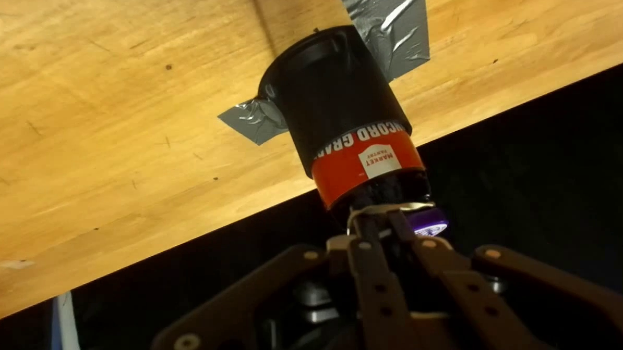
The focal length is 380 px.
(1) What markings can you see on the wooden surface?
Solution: It has visible wood grain with small dark knots and specks.
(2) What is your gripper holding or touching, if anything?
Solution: A dark jar with a red-orange label
(3) distance camera the spot at pixel [363, 186]
Use mm.
Solution: 227
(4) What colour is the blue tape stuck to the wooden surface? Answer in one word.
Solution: Silver
(5) Depth estimate for the spot at pixel [137, 180], please. Use mm.
Solution: 334
(6) Depth of the spot at pixel [396, 149] from the viewer in mm?
Solution: 237
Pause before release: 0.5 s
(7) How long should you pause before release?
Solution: 0.5 s
(8) What's the camera's distance to the black holder at [335, 89] in mm?
Solution: 247
